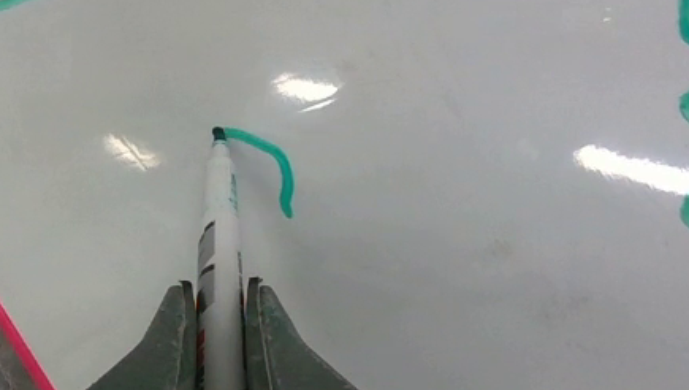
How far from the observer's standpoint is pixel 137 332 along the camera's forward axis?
0.710ft

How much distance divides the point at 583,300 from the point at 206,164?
0.105m

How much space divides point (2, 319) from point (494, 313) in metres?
0.163

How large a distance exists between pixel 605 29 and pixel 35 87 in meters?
0.148

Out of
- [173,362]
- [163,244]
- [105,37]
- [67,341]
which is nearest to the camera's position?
[173,362]

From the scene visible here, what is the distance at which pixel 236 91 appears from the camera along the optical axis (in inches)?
7.08

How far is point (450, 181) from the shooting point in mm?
179

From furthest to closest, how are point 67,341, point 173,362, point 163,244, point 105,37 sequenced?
point 67,341 > point 163,244 > point 105,37 > point 173,362

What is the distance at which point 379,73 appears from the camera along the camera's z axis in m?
0.172

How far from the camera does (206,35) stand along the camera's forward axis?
0.175 m

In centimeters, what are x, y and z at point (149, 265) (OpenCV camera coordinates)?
(-6.1, 2.2, 20.5)

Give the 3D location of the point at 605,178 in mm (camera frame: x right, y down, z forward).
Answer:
(60, -4, 173)

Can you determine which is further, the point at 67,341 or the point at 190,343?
the point at 67,341

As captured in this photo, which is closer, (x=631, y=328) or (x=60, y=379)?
(x=631, y=328)

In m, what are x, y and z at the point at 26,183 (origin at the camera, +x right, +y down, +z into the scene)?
(-0.099, -0.004, 0.202)

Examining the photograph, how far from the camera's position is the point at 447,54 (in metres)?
0.167

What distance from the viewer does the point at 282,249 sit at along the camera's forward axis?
0.195m

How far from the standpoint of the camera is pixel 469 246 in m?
0.185

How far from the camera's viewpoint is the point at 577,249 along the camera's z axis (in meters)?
0.181

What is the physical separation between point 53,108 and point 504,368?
148 mm

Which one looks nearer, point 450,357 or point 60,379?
point 450,357

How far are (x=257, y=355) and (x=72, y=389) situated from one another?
16.5 cm

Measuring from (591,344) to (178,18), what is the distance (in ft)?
0.450
